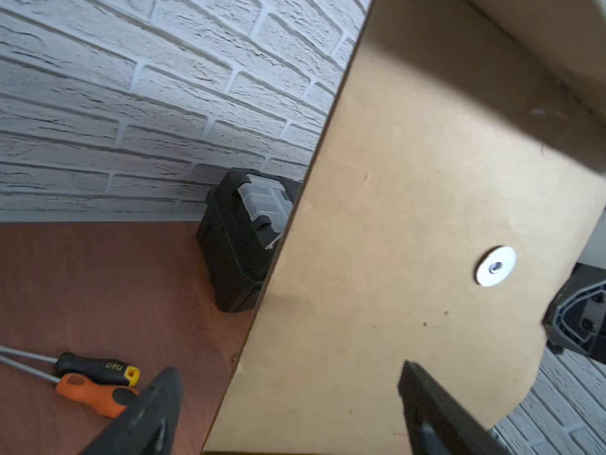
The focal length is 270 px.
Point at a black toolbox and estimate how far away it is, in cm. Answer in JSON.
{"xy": [249, 202], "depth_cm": 44.6}
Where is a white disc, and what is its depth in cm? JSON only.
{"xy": [497, 265], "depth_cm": 16.4}
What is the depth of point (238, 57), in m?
0.435
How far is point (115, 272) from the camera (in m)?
0.426
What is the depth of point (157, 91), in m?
0.407
